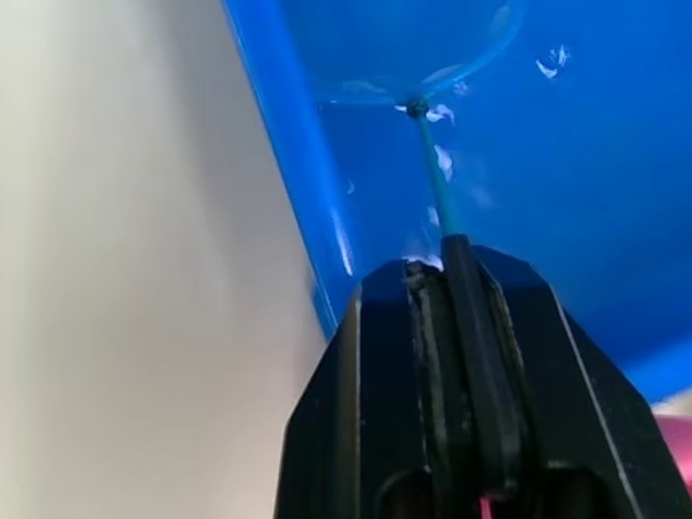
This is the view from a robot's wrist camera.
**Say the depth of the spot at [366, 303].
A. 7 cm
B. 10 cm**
A

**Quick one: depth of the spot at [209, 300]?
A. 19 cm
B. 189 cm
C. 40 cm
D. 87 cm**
A

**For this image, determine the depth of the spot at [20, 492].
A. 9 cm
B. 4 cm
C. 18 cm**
C

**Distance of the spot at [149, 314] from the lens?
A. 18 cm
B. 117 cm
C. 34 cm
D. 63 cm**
A

